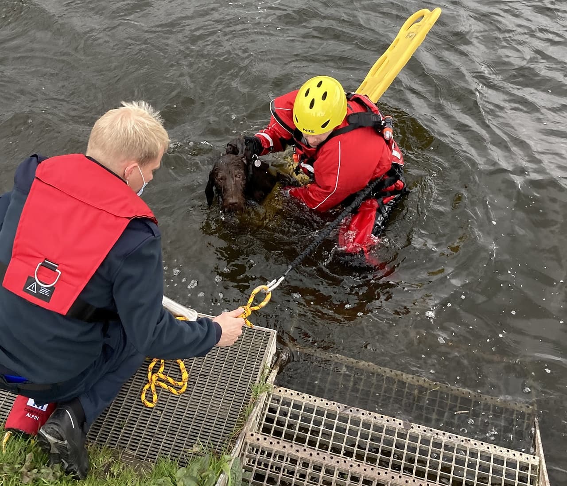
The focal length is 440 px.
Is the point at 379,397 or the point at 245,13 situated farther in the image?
the point at 245,13

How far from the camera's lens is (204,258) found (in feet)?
17.5

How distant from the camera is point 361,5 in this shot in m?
8.88

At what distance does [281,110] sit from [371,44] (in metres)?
4.01

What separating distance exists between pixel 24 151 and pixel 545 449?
7.20 metres

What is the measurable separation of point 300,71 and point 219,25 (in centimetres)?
201

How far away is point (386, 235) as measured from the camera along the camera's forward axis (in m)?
5.55

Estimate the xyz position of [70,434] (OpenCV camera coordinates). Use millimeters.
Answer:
(-1311, 1178, 2738)

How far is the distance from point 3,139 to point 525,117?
7.96 m

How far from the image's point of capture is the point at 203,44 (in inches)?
316

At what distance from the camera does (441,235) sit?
18.3ft

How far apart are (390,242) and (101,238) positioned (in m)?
4.01

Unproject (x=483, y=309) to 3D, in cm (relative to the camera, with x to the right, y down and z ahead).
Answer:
(219, 73, 488)

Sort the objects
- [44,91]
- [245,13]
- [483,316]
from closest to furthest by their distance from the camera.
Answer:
[483,316] < [44,91] < [245,13]

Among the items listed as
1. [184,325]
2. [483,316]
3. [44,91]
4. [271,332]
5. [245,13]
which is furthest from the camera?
[245,13]

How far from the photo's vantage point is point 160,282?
7.89 feet

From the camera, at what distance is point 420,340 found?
4.59 metres

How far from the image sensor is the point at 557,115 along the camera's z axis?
22.9 feet

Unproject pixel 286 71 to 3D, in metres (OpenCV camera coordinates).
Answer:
(0.05, -2.97, 7.70)

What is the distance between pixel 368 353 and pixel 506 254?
225 centimetres

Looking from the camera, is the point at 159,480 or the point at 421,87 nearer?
the point at 159,480

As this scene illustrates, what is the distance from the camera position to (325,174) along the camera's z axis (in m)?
4.74
